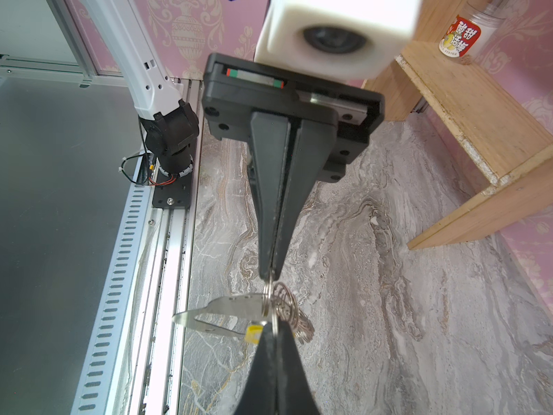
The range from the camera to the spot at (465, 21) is 46.7 cm.
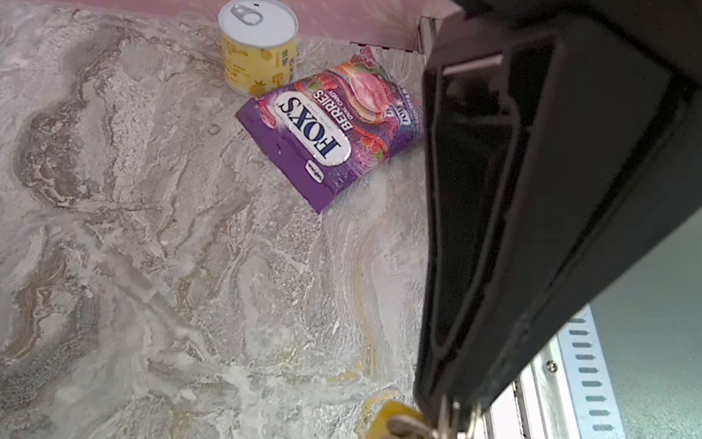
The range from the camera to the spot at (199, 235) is 47.8 cm.
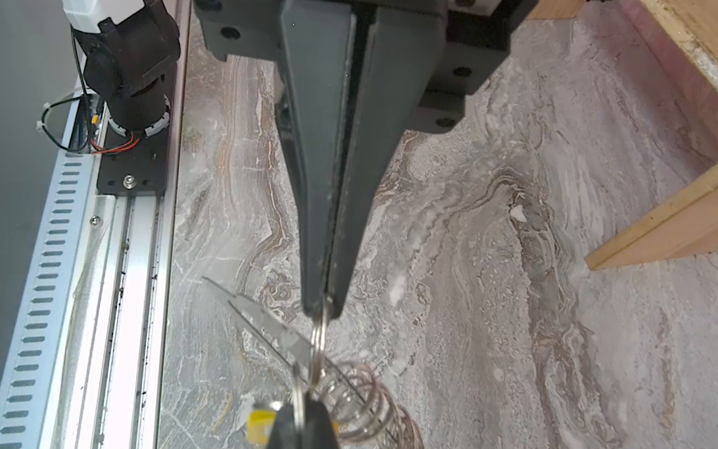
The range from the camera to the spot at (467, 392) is 43.9 cm.
